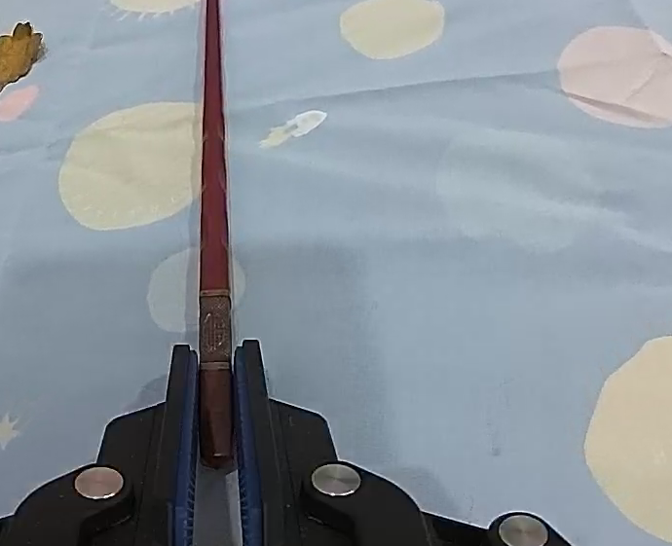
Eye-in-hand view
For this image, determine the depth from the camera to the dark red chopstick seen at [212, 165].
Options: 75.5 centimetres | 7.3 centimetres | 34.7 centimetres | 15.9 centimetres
15.9 centimetres
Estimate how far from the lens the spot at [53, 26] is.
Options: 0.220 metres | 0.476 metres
0.220 metres
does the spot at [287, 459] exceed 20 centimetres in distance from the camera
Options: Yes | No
No
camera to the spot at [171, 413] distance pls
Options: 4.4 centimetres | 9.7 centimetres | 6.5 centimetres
9.7 centimetres
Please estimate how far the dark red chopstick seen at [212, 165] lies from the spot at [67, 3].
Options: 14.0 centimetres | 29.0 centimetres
14.0 centimetres
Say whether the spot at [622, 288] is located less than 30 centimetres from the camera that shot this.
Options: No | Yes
Yes
